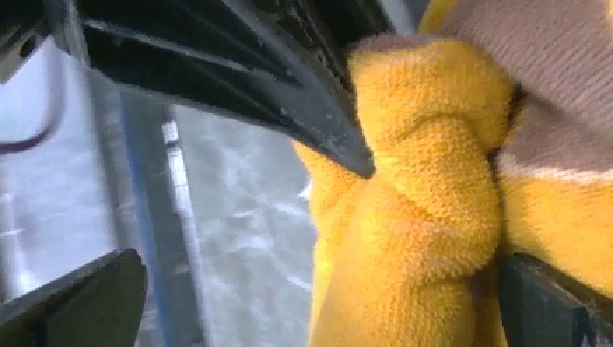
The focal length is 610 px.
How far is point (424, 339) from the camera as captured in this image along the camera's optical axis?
0.13 meters

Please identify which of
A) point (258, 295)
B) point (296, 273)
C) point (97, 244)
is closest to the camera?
point (296, 273)

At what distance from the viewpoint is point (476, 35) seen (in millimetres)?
124

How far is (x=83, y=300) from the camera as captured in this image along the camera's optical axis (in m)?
0.12

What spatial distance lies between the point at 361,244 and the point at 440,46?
47 millimetres

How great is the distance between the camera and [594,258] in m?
0.11

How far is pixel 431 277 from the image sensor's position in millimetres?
130

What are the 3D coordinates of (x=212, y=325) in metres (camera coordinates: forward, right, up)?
(0.314, -0.048, -0.078)

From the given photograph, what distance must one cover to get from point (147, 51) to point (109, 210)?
0.891 feet

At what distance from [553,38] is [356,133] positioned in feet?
0.17

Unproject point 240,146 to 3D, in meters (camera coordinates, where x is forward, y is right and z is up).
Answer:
(0.270, -0.029, 0.012)

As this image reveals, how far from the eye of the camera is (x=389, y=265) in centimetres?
13.2

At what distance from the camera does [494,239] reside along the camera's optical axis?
132mm

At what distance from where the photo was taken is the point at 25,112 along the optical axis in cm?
55.3

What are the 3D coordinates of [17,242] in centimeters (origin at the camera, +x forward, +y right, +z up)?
(67.4, -31.1, -7.5)

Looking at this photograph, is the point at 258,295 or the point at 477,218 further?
the point at 258,295

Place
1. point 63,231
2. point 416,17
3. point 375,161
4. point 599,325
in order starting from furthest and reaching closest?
point 63,231 → point 416,17 → point 375,161 → point 599,325

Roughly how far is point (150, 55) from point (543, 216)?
10.0 centimetres

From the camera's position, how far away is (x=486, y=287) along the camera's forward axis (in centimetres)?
14.0

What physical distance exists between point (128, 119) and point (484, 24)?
28.0cm

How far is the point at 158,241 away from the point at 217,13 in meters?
0.24

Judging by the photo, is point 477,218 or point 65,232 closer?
point 477,218

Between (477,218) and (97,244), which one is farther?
(97,244)
